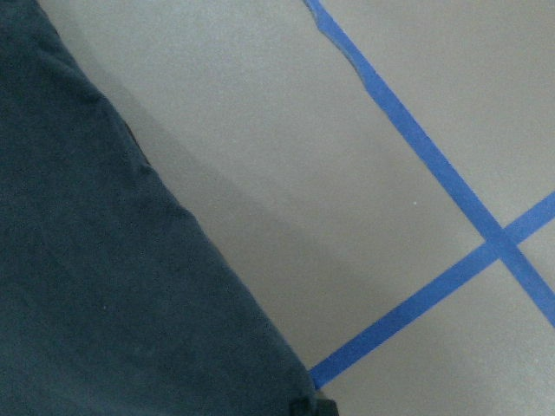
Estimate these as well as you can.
camera depth of point (6, 149) (inches) ... 8.2
range point (48, 324) to point (106, 355) (inches) ... 1.3
camera-to-point (48, 324) distance (inches) ... 7.7
dist point (425, 101) to point (6, 149) (inches) ... 8.6
spatial distance point (205, 82) to point (289, 194) (inches) ... 3.0
